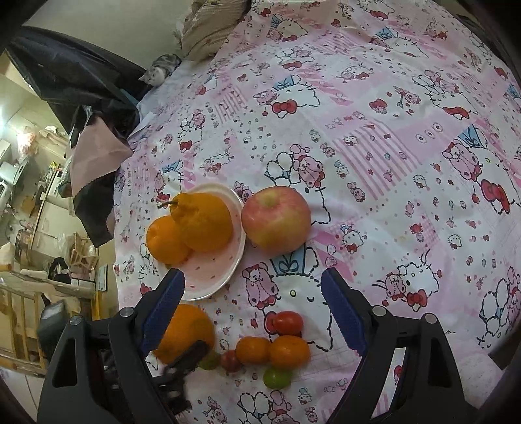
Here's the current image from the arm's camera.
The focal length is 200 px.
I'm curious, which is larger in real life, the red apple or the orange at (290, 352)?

The red apple

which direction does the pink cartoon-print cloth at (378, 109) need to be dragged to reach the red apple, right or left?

Left

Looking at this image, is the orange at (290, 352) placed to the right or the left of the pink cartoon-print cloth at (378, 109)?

Left

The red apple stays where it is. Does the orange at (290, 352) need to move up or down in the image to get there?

Up

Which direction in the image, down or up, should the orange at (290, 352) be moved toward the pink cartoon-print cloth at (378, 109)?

Up

